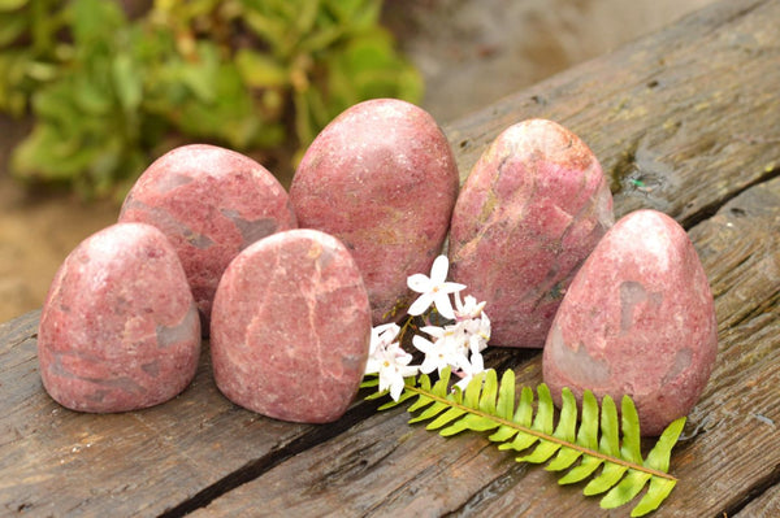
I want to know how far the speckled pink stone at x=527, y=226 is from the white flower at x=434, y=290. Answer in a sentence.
The straight-line distance between the speckled pink stone at x=527, y=226 and the white flower at x=434, y=290 is 1.9 in.
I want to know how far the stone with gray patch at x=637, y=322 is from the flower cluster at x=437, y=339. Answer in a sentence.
The straight-line distance between the stone with gray patch at x=637, y=322 and the flower cluster at x=437, y=339 is 3.6 in.
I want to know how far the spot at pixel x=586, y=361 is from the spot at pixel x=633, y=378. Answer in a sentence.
The straight-line distance between the spot at pixel x=586, y=361 and the spot at pixel x=633, y=378 is 0.8 in.
